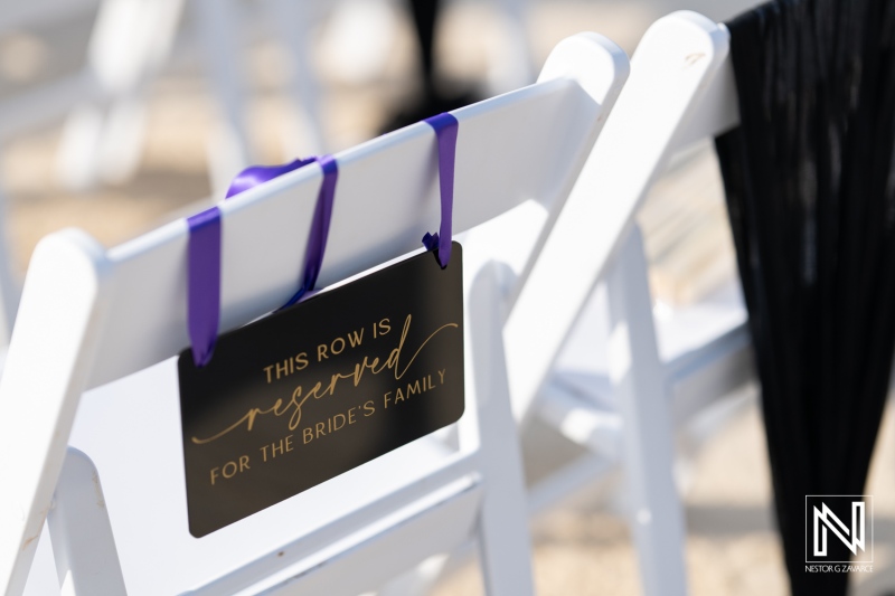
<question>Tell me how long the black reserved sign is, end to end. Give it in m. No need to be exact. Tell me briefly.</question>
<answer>The longest side of the black reserved sign is approximately 0.2 m.</answer>
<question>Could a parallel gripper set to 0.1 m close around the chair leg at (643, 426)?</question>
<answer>yes</answer>
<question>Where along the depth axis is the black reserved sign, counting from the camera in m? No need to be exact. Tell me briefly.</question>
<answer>From the viewpoint of this photo, the black reserved sign is 1.1 m away.</answer>
